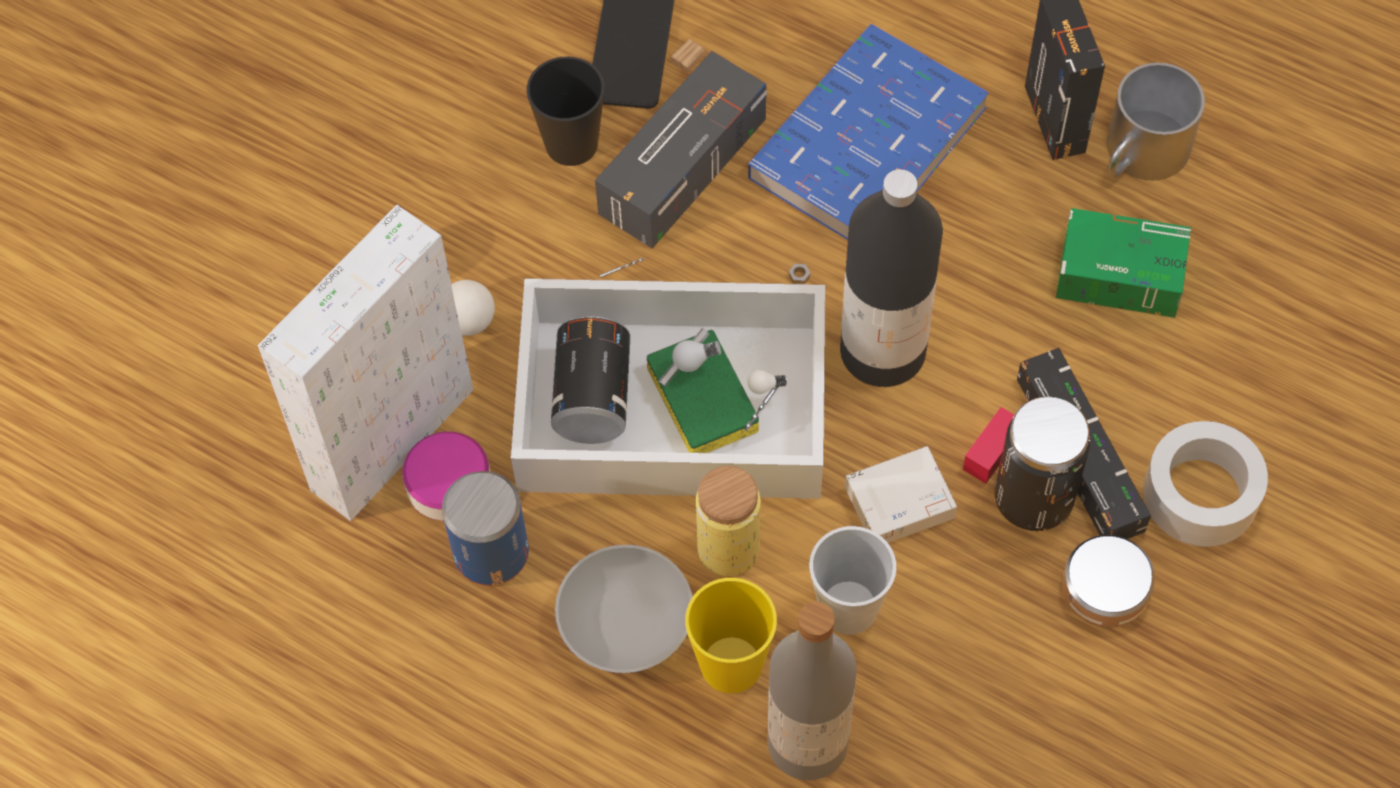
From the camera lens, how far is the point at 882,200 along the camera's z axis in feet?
7.340

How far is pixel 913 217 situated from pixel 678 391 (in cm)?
33.4

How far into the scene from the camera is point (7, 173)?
261.0 cm

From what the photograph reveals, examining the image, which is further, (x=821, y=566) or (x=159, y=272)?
(x=159, y=272)

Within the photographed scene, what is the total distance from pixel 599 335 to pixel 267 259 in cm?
38.6

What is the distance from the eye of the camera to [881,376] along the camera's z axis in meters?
2.453

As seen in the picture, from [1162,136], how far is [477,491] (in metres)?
0.796

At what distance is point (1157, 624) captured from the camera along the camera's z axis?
2349mm

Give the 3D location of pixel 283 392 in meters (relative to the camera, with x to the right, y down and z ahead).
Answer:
(-0.378, -0.001, 2.224)

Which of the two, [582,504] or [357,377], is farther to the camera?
[582,504]

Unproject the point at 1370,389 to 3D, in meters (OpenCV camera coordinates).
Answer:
(0.674, -0.005, 2.464)

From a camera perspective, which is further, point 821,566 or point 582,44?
point 582,44

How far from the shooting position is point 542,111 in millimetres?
2581

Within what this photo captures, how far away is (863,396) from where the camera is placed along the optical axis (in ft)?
8.100

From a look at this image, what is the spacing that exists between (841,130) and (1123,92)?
0.297m

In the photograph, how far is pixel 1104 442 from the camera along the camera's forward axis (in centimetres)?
239.7

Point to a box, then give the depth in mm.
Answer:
(1123, 262), 2477 mm

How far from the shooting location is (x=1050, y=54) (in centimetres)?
251.1
